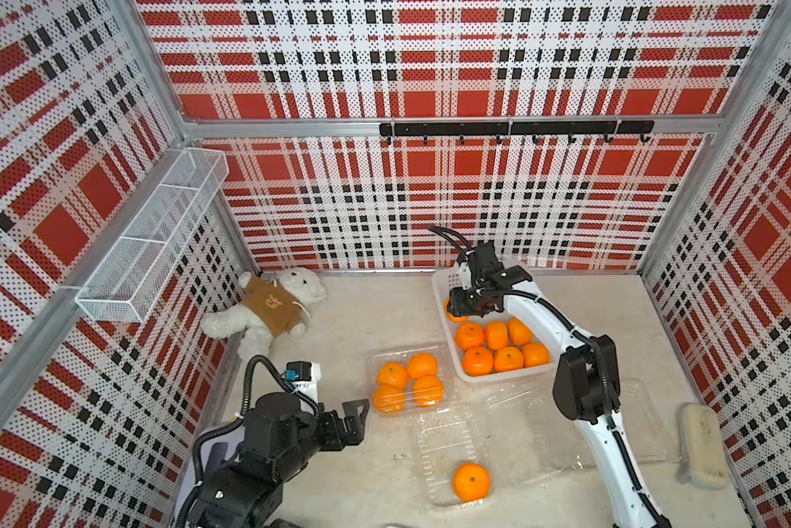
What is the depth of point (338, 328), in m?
1.097
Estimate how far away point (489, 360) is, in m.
0.977
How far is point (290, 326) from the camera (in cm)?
105.4
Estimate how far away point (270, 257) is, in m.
1.228
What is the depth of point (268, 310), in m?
1.050
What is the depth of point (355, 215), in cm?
113.4
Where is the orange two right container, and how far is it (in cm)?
(477, 361), 97.5 cm
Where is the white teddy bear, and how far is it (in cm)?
(268, 307), 105.2 cm
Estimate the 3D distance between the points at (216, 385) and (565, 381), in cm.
86.4
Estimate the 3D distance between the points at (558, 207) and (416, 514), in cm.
84.2
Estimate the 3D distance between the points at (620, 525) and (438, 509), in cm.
32.9
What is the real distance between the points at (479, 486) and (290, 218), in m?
0.833
